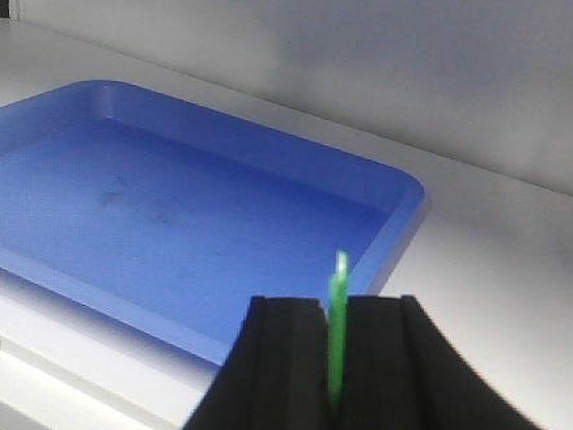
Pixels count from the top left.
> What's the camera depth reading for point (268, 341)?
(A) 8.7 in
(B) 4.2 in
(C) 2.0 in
(B) 4.2 in
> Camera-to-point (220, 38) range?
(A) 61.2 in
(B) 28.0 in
(B) 28.0 in
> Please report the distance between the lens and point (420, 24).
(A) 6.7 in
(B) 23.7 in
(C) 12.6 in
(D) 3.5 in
(B) 23.7 in
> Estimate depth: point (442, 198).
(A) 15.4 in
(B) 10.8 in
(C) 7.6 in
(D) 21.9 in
(D) 21.9 in
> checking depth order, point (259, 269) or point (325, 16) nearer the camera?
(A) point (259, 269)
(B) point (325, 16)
(A) point (259, 269)
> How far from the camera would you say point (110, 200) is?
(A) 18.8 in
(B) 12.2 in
(A) 18.8 in
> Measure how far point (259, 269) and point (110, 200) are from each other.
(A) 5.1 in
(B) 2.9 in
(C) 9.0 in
(A) 5.1 in
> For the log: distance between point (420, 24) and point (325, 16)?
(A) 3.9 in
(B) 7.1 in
(A) 3.9 in
